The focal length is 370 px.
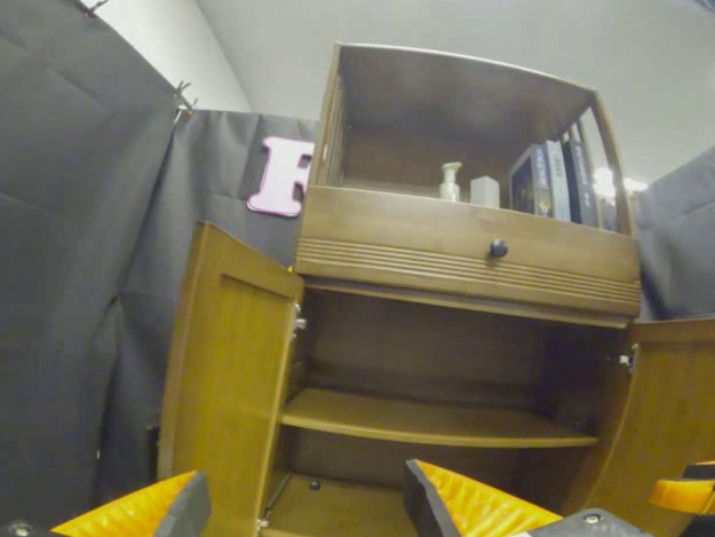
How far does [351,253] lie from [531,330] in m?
0.42

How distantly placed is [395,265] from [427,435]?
197 mm

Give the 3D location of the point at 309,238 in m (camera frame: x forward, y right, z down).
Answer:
(0.327, -0.043, -0.031)

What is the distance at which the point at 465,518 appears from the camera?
8.6 centimetres

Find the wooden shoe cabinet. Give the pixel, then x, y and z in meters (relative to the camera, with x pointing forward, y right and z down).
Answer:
(474,268), at (0.326, 0.108, -0.001)

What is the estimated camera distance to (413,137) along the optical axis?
54.4cm

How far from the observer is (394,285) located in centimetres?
32.1

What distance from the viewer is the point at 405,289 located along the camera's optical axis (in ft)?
1.06

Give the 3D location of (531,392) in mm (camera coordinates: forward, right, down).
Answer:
(550, 309, 232)

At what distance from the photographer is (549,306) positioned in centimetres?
32.6

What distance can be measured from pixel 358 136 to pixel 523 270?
13.59 inches

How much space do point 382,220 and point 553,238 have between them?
0.18 m

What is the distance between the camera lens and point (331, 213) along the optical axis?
33.2 cm

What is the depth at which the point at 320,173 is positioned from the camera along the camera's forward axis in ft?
1.16

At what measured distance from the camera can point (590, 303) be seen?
0.33 meters
